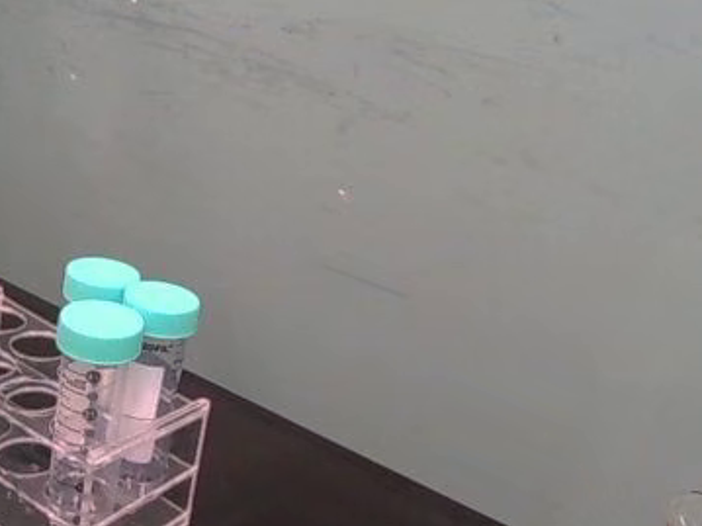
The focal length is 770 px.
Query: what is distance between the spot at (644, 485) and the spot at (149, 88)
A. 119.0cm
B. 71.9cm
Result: B
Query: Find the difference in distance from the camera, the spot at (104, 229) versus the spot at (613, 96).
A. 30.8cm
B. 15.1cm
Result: A
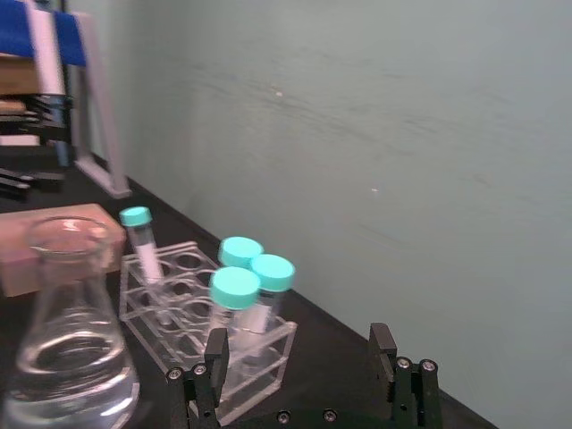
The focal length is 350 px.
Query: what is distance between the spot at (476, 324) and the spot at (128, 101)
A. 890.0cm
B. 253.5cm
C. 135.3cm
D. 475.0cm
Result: C
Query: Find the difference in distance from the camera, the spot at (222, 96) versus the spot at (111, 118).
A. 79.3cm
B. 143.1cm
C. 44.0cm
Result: C
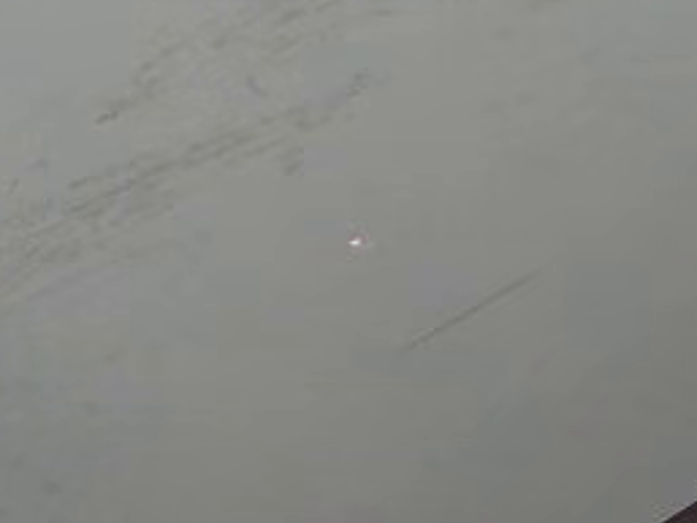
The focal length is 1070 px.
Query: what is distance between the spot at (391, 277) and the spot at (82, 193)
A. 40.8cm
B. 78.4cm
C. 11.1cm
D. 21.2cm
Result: D
